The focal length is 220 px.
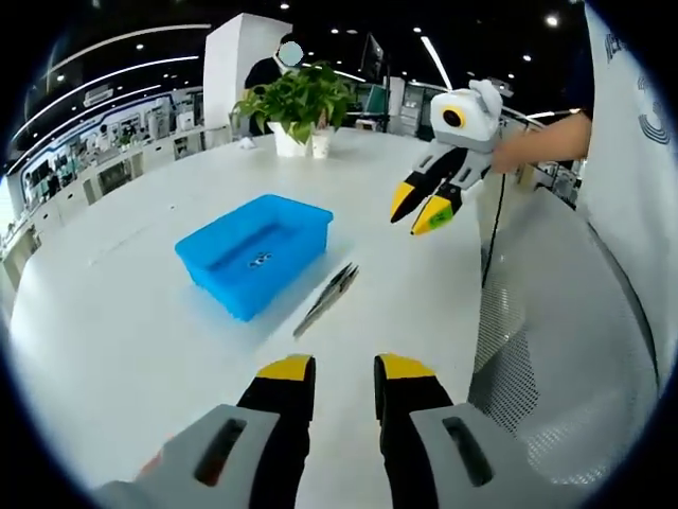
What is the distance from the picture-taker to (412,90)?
4443 mm

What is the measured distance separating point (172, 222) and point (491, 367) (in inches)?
21.62

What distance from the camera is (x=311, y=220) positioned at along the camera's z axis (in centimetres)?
29.5

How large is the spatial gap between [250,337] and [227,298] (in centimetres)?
4.4

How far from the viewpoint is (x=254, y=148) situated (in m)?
0.83

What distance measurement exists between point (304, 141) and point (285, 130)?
0.07 meters

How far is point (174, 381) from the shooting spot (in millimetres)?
136

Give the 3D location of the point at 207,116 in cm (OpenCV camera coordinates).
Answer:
(-206.7, -212.7, 245.1)

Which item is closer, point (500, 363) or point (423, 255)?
point (500, 363)

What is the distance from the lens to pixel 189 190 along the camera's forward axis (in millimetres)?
464

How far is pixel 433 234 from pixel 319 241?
0.21m

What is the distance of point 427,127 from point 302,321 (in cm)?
616.2

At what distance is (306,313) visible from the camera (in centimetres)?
22.1

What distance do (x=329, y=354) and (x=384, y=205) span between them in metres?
0.33

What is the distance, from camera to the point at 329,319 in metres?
0.22

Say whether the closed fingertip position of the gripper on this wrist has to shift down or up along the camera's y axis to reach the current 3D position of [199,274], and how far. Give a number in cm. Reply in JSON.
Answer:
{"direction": "up", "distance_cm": 4.1}

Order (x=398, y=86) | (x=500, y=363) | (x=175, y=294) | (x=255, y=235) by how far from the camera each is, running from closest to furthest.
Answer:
(x=500, y=363)
(x=175, y=294)
(x=255, y=235)
(x=398, y=86)

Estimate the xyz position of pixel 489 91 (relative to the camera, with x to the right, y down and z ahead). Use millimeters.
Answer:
(159, -177, 152)

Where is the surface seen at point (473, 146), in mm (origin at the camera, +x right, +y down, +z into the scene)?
(148, -124, 201)

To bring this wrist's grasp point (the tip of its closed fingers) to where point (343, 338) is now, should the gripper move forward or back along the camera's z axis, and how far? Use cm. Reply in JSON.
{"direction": "forward", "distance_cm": 8.5}

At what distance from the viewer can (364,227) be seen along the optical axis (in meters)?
0.36

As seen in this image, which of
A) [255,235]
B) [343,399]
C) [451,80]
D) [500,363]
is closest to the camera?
[343,399]

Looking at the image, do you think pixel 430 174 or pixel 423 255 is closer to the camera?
pixel 430 174

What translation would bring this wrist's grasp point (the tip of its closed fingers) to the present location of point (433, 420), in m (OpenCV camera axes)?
(0.025, -0.007, -0.063)

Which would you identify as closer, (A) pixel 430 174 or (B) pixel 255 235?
(A) pixel 430 174

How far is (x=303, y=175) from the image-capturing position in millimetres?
554

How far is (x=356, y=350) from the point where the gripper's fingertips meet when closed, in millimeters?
82
